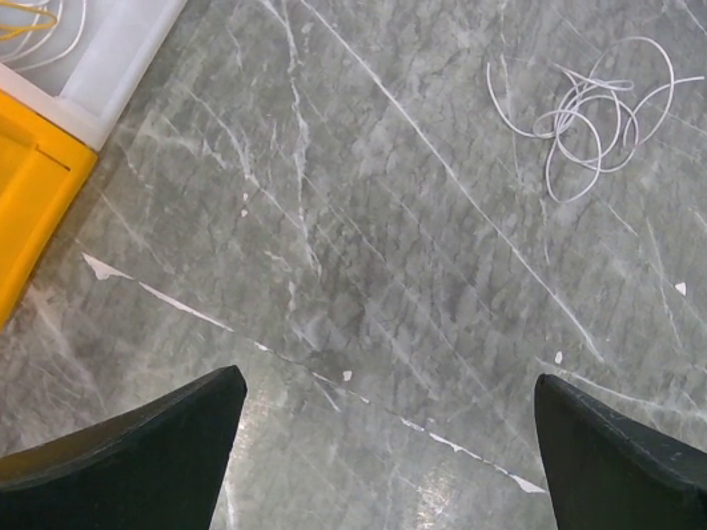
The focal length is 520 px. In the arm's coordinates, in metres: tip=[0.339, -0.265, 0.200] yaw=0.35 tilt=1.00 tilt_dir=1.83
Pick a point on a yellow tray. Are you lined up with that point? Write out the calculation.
Yellow tray: at (37, 167)
Going straight down, the gripper lands at: (357, 384)
Offset right in the image: about -0.173 m
Offset up in the image: about 0.111 m
Image right, in the arm's axes = (cos(yaw), sin(yaw)) = (cos(0.35), sin(0.35)) = (0.939, 0.343)
Image up, in the arm's axes = (-sin(yaw), cos(yaw)) = (-0.343, 0.939)
Move = offset right * image right + offset up * image up = -0.173 * (0.939, 0.343) + 0.111 * (-0.343, 0.939) = (-0.201, 0.045) m
Target = tip + move = (0.339, -0.265) + (-0.201, 0.045) = (0.138, -0.220) m
Length of the move = sqrt((-0.201)^2 + 0.045^2) = 0.206 m
Lined up (within 0.02 m)? 0.206 >= 0.02, so no
